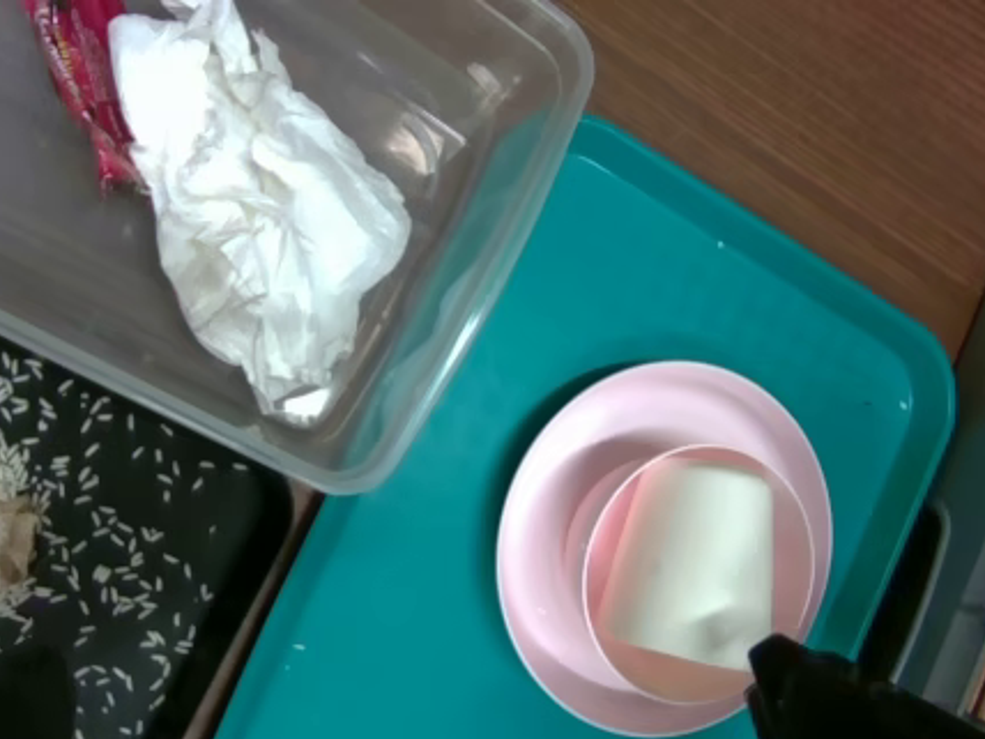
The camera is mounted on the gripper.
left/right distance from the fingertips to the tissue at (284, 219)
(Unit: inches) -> Left: 2.4 inches
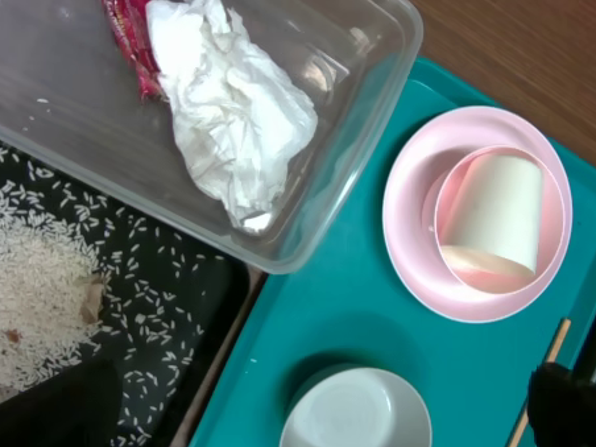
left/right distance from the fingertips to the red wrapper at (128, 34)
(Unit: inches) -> Left: 5.1 inches
